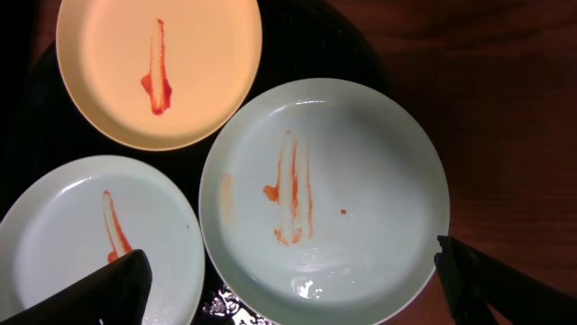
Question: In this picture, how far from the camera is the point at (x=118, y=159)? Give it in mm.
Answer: ~249 mm

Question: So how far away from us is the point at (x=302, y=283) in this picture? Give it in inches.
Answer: ~9.4 in

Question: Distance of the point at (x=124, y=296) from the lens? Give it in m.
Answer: ~0.082 m

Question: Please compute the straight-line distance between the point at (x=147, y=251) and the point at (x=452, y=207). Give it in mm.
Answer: ~257 mm

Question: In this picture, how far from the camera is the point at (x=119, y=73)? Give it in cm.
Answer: ~26.3 cm

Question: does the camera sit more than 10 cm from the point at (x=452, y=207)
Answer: yep

